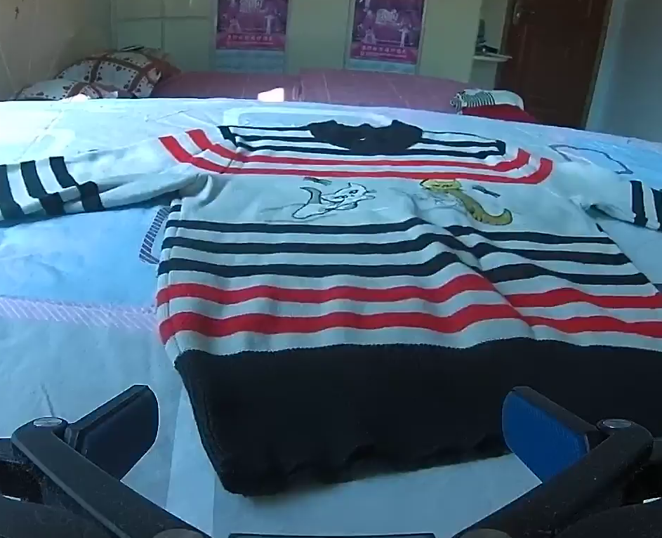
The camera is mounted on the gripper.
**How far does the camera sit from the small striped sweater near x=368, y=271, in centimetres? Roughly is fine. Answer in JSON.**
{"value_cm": 41}

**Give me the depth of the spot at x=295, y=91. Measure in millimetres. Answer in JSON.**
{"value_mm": 2043}

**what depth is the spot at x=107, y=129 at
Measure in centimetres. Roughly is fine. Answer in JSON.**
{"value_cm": 65}

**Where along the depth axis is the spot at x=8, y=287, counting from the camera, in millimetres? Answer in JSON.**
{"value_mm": 353}

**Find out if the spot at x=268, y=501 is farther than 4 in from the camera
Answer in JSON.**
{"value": true}

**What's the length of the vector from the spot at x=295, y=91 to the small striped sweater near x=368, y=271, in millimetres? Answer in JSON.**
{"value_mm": 1788}

